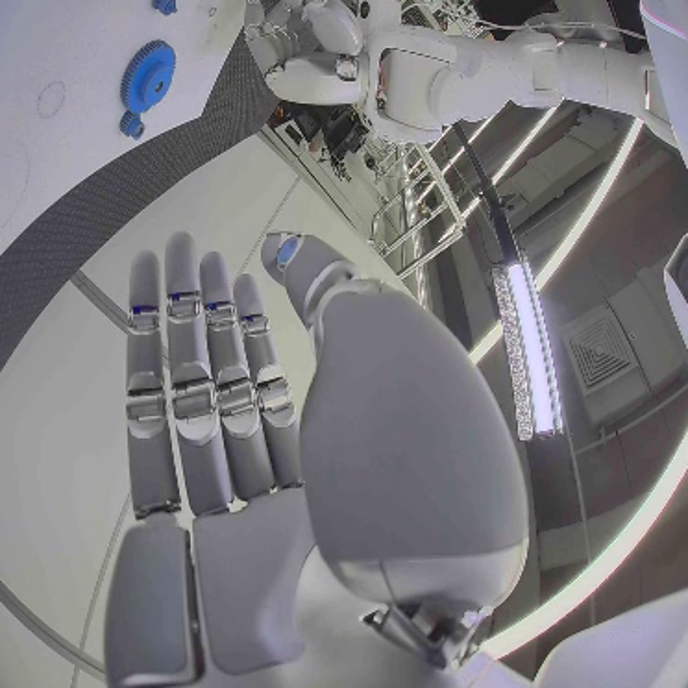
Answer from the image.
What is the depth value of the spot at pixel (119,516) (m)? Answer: 0.70
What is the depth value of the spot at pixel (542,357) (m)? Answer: 0.48
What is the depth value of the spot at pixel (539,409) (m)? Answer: 0.46
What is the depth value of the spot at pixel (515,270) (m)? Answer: 0.55
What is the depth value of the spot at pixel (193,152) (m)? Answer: 0.35
